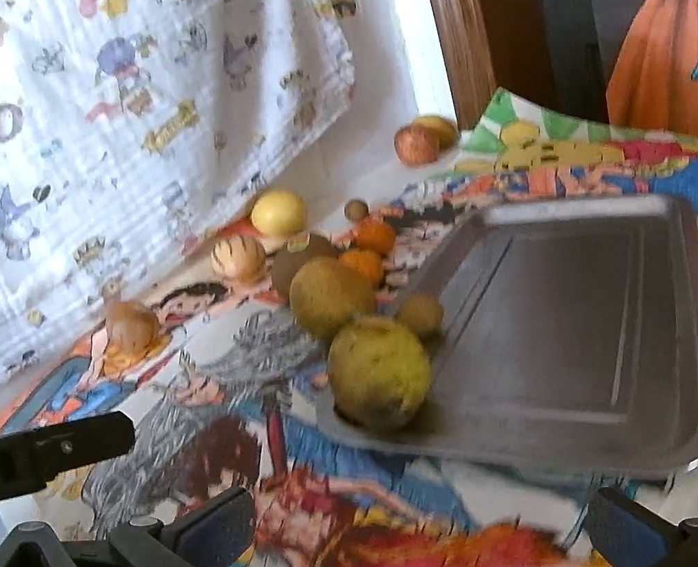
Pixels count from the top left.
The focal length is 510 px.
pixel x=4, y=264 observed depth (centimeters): 38.1
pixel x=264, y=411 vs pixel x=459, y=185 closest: pixel x=264, y=411
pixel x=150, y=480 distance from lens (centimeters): 25.8
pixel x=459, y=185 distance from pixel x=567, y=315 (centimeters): 28.9
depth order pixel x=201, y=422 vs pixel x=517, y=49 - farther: pixel x=517, y=49
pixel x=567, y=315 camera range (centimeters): 29.6
